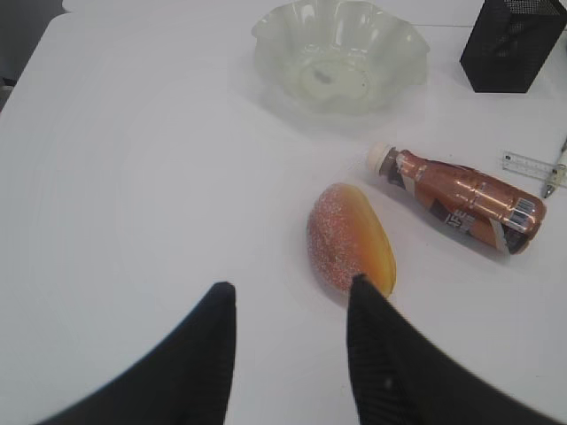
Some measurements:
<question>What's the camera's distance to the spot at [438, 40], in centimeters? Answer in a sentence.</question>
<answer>The distance between the lens and the spot at [438, 40] is 64.1 centimeters.</answer>
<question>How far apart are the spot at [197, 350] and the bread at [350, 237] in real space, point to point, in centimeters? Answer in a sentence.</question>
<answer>The spot at [197, 350] and the bread at [350, 237] are 27.4 centimeters apart.</answer>
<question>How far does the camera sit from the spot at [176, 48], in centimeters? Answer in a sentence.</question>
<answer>The z-distance from the camera to the spot at [176, 48] is 59.9 centimeters.</answer>
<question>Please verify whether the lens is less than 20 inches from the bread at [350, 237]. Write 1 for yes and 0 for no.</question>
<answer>1</answer>
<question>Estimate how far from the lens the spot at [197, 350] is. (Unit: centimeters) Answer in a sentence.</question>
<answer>The depth of the spot at [197, 350] is 8.3 centimeters.</answer>
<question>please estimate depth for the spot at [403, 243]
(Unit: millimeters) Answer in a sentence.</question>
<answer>From where the picture was taken, the spot at [403, 243] is about 421 millimeters away.</answer>
